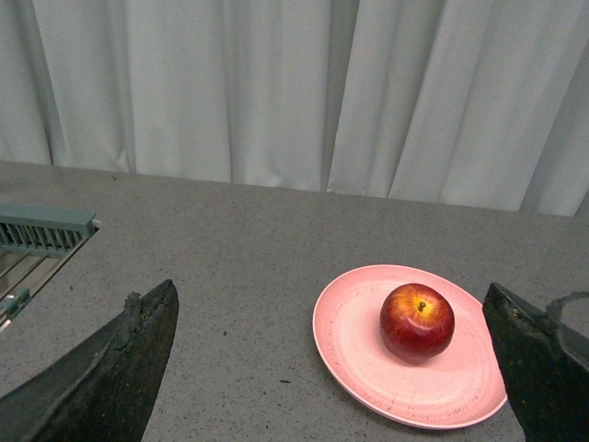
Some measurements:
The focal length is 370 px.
Determine the displacement, expressed in the gripper frame, that brings the fingertips to the apple. (in mm) -> 118 millimetres right, 210 millimetres down and 204 millimetres forward
